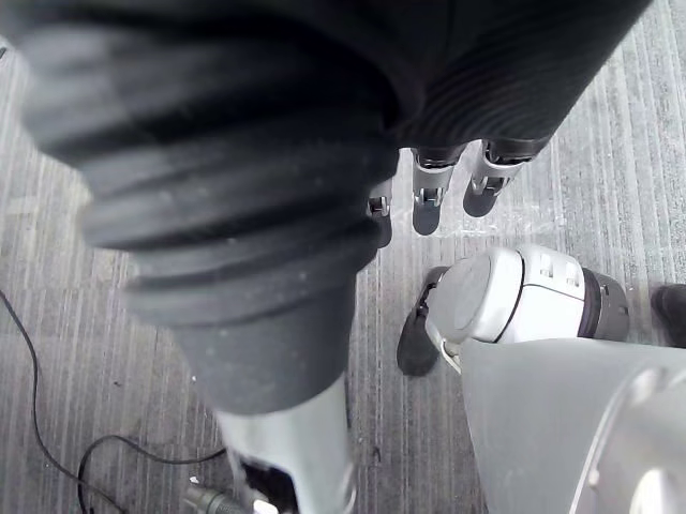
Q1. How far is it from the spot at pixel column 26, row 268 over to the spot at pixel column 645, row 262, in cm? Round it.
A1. 122 cm

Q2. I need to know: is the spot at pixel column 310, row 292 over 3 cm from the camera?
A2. Yes

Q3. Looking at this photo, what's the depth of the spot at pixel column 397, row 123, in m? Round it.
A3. 0.07 m

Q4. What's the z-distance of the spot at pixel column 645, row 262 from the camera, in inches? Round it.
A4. 20 in

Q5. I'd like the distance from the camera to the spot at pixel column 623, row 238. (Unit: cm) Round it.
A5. 52 cm

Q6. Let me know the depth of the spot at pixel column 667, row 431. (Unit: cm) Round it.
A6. 9 cm

